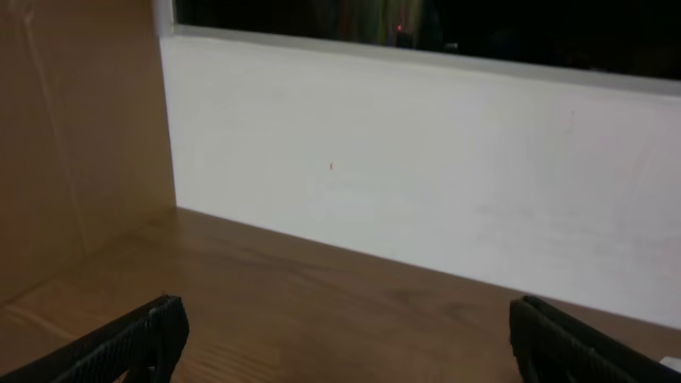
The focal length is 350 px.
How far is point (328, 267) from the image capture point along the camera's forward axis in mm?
637

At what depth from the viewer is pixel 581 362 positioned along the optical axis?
68 millimetres

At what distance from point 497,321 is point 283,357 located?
1.121ft

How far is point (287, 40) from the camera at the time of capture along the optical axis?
571mm

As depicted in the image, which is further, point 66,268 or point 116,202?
point 116,202

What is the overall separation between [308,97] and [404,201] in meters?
0.249

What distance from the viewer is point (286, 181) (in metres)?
0.674

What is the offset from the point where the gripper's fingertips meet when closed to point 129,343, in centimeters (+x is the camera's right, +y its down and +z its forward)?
(-4.5, -0.1, -2.2)

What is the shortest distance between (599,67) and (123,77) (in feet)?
2.441

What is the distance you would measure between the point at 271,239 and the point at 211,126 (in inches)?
9.99

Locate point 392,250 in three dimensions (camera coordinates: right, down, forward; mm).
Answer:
(94, 112, 666)

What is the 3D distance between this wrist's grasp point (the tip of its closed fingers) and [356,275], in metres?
0.540

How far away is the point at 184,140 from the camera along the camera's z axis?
702 mm

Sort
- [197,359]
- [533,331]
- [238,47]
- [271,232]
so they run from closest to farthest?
[533,331] → [197,359] → [238,47] → [271,232]

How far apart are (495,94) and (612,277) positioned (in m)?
0.369

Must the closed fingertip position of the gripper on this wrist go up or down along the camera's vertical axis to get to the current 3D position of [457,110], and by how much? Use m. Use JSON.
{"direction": "up", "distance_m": 0.162}

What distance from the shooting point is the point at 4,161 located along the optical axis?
1.474 feet

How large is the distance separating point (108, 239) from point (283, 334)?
38.7cm

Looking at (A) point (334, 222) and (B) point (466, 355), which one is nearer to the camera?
(B) point (466, 355)

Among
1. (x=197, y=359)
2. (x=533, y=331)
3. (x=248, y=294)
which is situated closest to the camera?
(x=533, y=331)

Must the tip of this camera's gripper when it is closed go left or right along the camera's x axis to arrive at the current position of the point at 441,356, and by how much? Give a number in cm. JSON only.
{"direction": "right", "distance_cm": 13.7}

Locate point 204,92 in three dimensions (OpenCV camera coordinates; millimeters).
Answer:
(-260, -188, 647)

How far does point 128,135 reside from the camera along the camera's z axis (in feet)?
2.016

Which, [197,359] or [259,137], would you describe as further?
[259,137]

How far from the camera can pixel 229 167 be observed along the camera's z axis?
2.293ft

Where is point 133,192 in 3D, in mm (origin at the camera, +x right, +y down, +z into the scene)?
(-398, 0, 652)

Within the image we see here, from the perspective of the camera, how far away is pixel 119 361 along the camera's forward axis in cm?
7.1
